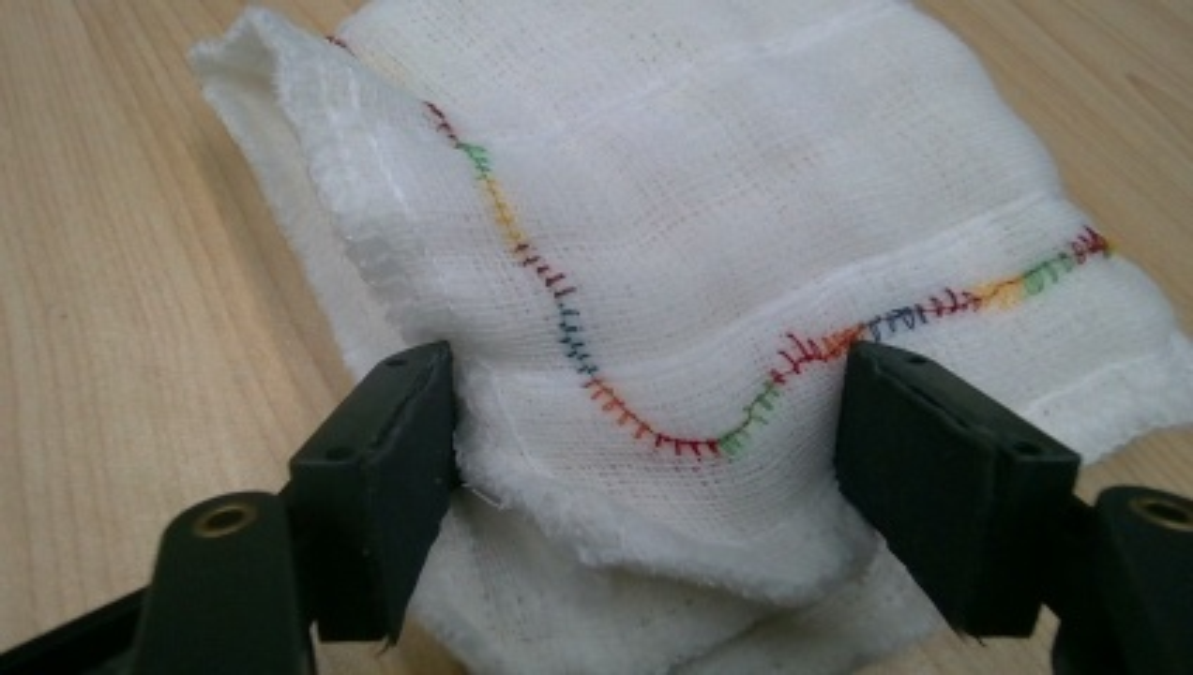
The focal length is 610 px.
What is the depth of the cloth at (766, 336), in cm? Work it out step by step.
Actual size ≈ 14.3 cm
Edge pixels: (339, 336), (1180, 336)
Size in pixels = 1180 − 339 = 841 px
Distance = focal length × actual size ÷ size in pixels = 610 × 14.3 ÷ 841 = 10.4 cm
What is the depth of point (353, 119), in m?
0.092
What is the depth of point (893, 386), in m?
0.079
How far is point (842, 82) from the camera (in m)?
0.114
